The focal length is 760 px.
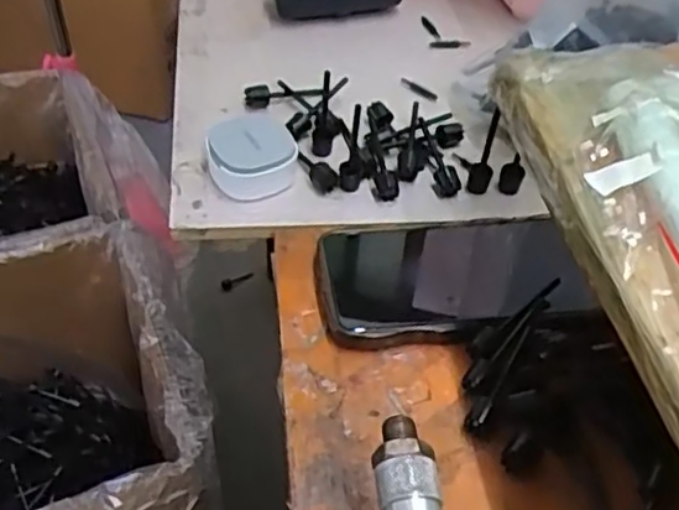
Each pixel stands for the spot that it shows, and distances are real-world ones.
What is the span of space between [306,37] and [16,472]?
1.893 feet

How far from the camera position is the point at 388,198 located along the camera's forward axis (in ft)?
1.632

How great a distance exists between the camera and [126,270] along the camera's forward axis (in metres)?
0.802

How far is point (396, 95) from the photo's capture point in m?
0.543

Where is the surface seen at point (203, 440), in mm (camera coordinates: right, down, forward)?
(-115, 157, 643)

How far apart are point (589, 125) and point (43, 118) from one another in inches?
35.81

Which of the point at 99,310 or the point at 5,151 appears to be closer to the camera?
the point at 99,310

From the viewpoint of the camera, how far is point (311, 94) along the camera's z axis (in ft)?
1.811

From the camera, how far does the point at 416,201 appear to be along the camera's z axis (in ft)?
1.635

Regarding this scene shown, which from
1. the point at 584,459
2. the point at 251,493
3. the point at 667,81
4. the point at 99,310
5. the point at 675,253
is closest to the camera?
the point at 675,253

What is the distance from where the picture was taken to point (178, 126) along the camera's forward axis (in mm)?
542

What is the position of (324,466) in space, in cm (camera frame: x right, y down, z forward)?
(-0.7, 10.1, 36.5)

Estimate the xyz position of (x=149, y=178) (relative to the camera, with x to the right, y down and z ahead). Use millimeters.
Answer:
(-263, -105, 1042)

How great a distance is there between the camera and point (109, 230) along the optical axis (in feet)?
2.654

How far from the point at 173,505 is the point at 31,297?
1.015 ft

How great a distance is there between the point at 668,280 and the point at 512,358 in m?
0.139

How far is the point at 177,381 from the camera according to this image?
0.691m

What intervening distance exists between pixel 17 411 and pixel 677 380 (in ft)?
2.672

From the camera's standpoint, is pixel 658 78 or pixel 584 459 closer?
pixel 658 78

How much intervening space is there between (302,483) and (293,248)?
0.149 meters

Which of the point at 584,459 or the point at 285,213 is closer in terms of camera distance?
the point at 584,459

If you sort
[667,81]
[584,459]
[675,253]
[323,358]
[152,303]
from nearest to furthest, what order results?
[675,253]
[667,81]
[584,459]
[323,358]
[152,303]

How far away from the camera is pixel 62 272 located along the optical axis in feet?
2.668
